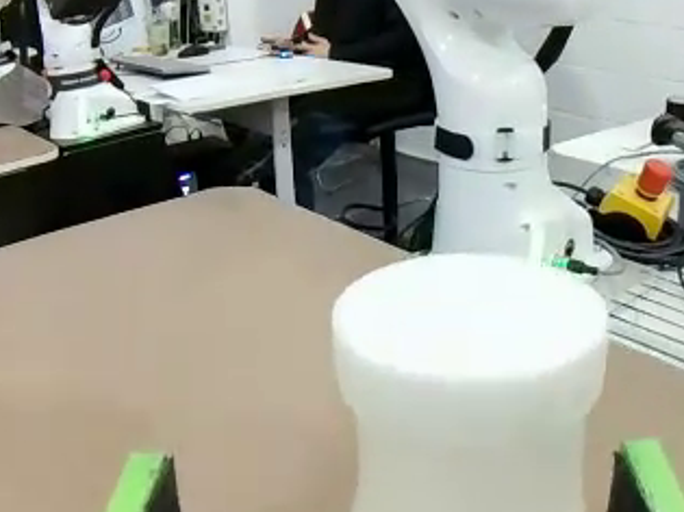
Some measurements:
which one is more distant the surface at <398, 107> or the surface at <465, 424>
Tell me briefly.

Probably the surface at <398, 107>.

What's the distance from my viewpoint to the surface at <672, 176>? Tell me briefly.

Approximately 980 mm.

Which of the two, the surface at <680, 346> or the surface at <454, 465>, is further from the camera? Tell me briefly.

It would be the surface at <680, 346>.

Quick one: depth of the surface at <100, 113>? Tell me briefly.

It's about 1694 mm away.

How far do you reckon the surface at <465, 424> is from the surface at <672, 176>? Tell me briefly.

Around 961 mm, point to point.

